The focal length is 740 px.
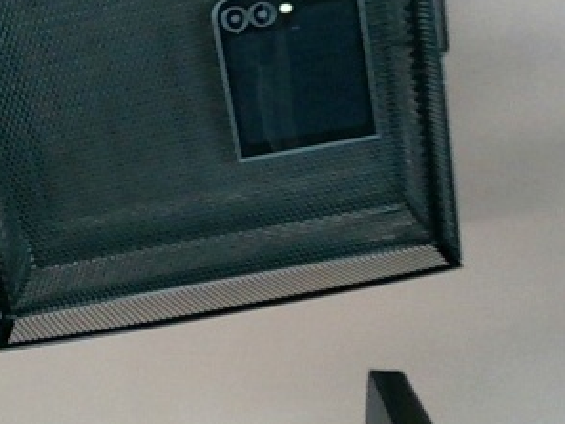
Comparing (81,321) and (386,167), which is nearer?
(81,321)

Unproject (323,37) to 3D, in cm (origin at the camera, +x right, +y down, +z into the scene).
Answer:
(2.0, -8.4, 35.2)

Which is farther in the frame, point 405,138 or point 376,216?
point 376,216

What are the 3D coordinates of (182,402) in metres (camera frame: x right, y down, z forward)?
(-0.078, 0.144, 0.582)

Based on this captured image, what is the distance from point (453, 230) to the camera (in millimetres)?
391

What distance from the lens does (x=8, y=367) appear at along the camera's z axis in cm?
55.4

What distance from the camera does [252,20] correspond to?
0.34m

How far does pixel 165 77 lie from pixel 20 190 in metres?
0.14

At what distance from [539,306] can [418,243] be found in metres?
0.22

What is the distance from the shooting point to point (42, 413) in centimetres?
57.1

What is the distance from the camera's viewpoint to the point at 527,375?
61.1cm

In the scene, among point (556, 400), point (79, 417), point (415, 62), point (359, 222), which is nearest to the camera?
point (415, 62)

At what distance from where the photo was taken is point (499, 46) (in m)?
0.51

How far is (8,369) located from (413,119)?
35.8 cm

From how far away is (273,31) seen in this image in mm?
349

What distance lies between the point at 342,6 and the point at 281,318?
0.925 feet

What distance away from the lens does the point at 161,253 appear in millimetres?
451

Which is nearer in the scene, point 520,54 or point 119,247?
point 119,247

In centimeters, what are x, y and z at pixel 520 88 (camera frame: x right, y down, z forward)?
(16.4, -8.7, 52.6)

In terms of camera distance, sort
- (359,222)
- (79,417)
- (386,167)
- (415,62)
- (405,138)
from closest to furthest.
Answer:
(415,62), (405,138), (359,222), (386,167), (79,417)

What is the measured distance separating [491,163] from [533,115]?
0.04 m

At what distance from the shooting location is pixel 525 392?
61.7 cm

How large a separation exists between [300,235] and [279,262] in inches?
1.58
